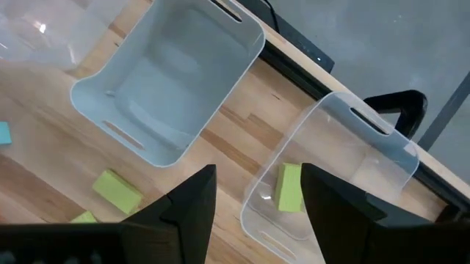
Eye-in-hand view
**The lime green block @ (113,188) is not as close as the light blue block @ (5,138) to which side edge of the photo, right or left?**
Left.

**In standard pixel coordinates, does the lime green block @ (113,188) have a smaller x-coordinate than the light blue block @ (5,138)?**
No.

